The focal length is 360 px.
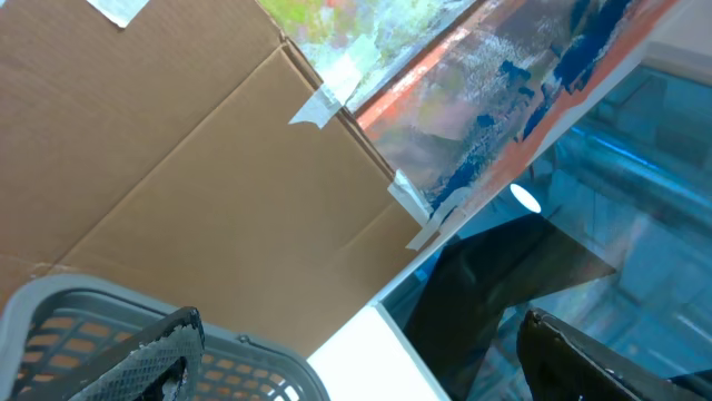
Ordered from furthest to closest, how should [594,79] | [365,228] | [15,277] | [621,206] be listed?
1. [621,206]
2. [594,79]
3. [365,228]
4. [15,277]

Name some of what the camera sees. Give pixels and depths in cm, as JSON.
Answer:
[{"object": "cardboard box", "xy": [188, 178], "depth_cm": 47.7}]

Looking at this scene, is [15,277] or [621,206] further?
[621,206]

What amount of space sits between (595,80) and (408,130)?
529mm

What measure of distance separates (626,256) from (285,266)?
9.804 feet

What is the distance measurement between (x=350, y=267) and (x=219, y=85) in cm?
46.6

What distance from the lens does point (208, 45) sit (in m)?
0.399

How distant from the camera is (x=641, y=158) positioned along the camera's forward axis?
7.139 ft

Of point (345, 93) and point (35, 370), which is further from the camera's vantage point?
point (345, 93)

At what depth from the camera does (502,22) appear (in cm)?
60.1

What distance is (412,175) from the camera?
2.308ft

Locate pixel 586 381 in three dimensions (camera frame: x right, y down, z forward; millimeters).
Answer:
(44, 35, 69)

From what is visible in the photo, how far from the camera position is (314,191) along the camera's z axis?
599 millimetres

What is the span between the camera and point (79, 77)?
0.357 metres

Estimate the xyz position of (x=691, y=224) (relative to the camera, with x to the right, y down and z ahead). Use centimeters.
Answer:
(196.0, 14.0, 210.6)

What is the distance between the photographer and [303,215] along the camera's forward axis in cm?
61.8

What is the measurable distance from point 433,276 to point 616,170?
6.989 feet

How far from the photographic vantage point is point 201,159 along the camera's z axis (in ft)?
1.550
